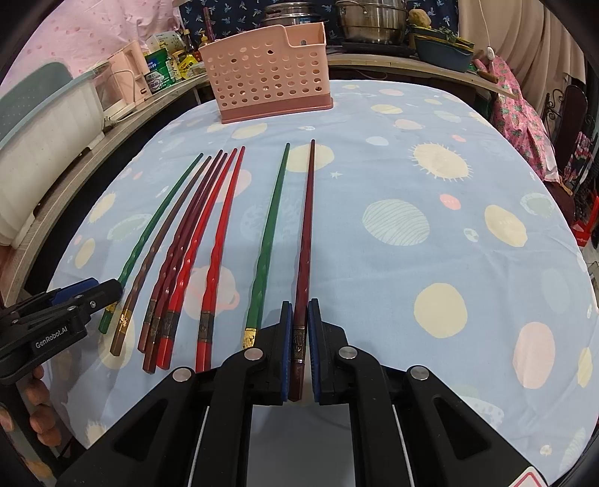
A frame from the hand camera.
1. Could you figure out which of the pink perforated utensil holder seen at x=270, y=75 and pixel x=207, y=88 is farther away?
That would be pixel x=207, y=88.
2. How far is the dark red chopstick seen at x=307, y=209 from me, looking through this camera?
That's 0.175 meters.
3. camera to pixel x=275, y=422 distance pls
Looks like 0.094 meters.
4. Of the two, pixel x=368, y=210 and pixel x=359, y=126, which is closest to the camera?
Should be pixel x=368, y=210.
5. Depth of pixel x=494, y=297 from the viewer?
Around 0.109 meters.
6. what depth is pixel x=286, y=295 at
Estimated at 0.137 meters.
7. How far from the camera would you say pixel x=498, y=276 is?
Looks like 0.116 meters.
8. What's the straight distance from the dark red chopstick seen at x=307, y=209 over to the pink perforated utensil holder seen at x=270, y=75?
Best guess: 0.243 meters.
